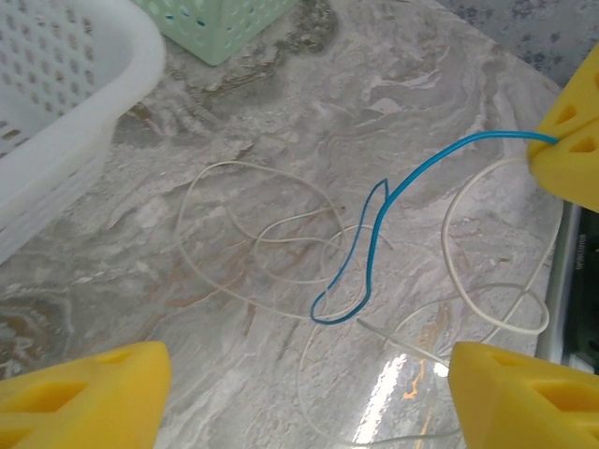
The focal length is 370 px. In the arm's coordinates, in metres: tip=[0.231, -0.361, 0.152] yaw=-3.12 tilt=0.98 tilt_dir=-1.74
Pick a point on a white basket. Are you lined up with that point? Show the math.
White basket: pixel (80, 60)
Spot straight below the gripper: (242, 398)
Offset right in the image ≈ -0.108 m
Offset up in the image ≈ 0.151 m
Image right, in the arm's axes = (cos(yaw), sin(yaw)) = (cos(-3.12), sin(-3.12)) = (-1.000, -0.022)
Image up, in the arm's axes = (-sin(yaw), cos(yaw)) = (0.022, -1.000)
Move = offset right × image right + offset up × image up = -0.108 × (-1.000, -0.022) + 0.151 × (0.022, -1.000) = (0.111, -0.149) m
New position = tip + move = (0.231, -0.361) + (0.111, -0.149) = (0.342, -0.510) m
Length of the move = √(0.111² + (-0.149)²) = 0.186 m
Lined up (within 0.02 m)? 0.186 ≥ 0.02, so no
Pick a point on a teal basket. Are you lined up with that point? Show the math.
Teal basket: pixel (211, 28)
Spot straight below the gripper: (242, 398)
Offset right in the image ≈ -0.051 m
Offset up in the image ≈ 0.244 m
Image right, in the arm's axes = (cos(yaw), sin(yaw)) = (cos(-3.12), sin(-3.12)) = (-1.000, -0.022)
Image up, in the arm's axes = (-sin(yaw), cos(yaw)) = (0.022, -1.000)
Move = offset right × image right + offset up × image up = -0.051 × (-1.000, -0.022) + 0.244 × (0.022, -1.000) = (0.056, -0.243) m
New position = tip + move = (0.231, -0.361) + (0.056, -0.243) = (0.287, -0.604) m
Length of the move = √(0.056² + (-0.243)²) = 0.249 m
Lined up (within 0.02 m)? 0.249 ≥ 0.02, so no
